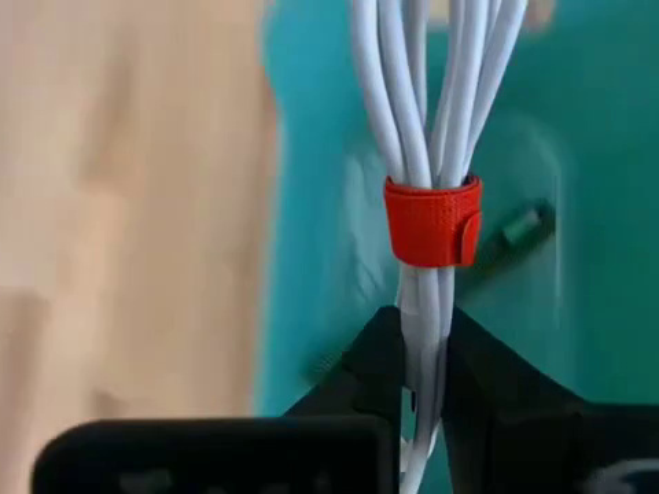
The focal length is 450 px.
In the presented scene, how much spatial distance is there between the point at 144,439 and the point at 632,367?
0.784ft

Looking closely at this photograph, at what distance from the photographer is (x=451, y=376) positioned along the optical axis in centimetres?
7.1

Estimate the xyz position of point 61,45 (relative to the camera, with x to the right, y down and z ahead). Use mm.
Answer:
(-182, -137, 318)

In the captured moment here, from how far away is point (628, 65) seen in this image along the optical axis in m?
0.186

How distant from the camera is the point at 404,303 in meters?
0.086

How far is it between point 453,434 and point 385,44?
0.218ft

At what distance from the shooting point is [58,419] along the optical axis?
28.5 cm

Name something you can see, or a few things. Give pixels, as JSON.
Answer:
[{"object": "USB-C cable", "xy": [426, 309]}]

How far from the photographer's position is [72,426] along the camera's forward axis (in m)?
0.284

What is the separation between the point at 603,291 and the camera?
0.754ft

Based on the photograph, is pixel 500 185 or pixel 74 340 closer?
pixel 500 185

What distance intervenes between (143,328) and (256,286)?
7.5cm

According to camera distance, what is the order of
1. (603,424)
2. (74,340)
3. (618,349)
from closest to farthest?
(603,424) → (618,349) → (74,340)

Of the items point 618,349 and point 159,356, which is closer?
point 618,349

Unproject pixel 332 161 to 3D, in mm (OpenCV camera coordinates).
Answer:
(3, -52, 273)

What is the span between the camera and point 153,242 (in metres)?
0.293

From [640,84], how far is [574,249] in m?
0.098

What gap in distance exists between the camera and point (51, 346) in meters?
0.292
